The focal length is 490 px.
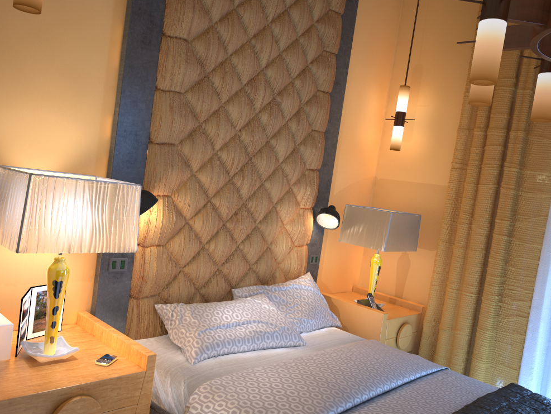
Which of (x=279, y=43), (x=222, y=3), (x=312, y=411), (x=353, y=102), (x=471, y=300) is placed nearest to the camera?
(x=312, y=411)

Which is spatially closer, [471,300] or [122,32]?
[122,32]

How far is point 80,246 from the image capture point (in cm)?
197

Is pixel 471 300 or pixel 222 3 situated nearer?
pixel 222 3

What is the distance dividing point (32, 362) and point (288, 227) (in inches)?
78.7

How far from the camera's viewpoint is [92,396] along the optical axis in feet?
6.49

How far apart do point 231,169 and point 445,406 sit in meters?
1.81

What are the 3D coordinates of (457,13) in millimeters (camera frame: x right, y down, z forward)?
(1488, -1579, 4085)

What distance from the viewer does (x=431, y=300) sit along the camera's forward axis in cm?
387

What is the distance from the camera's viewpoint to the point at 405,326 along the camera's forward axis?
3.79 meters

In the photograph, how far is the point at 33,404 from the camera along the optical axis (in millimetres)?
1806

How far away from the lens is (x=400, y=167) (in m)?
4.35

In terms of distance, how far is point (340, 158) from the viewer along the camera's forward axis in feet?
13.5

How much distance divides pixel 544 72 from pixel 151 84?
6.27 feet

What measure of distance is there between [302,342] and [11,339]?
160 cm

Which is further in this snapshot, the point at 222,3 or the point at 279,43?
the point at 279,43

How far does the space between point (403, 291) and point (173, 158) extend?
243 cm

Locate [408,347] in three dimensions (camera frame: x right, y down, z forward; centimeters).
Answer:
(107, 113, 395)

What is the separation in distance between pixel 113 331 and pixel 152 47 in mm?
1491

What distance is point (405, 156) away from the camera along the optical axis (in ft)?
14.2

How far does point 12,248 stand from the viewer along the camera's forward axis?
6.00 feet

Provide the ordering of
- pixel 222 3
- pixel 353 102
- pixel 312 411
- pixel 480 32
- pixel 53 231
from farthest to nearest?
pixel 353 102
pixel 222 3
pixel 312 411
pixel 53 231
pixel 480 32

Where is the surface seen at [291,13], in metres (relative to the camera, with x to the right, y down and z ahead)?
(0.11, -1.30, 3.36)
